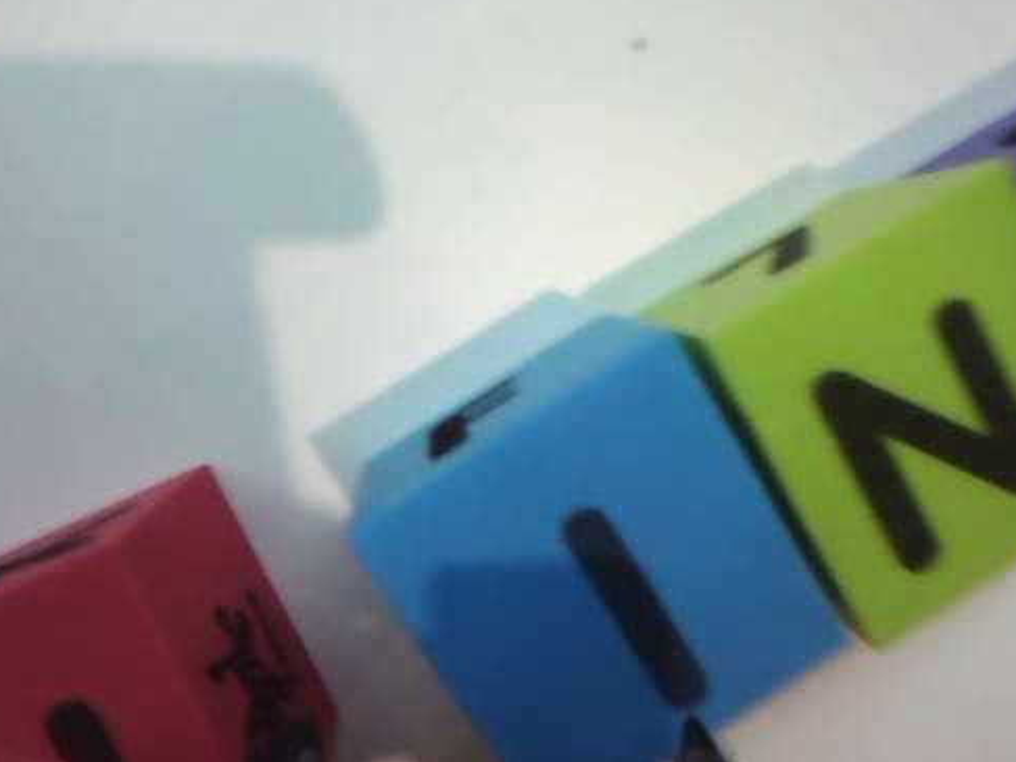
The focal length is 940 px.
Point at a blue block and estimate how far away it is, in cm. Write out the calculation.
Pixel: (578, 543)
Edges: (436, 669), (745, 459)
Apparent span = sqrt((745 - 436)**2 + (669 - 459)**2) = 374 px
True span ~ 4.7 cm
Distance from the camera = focal length * true span / apparent span = 940 * 4.7 / 374 = 11.8 cm
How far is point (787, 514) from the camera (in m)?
0.13
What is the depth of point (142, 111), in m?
0.15
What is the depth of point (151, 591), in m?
0.12
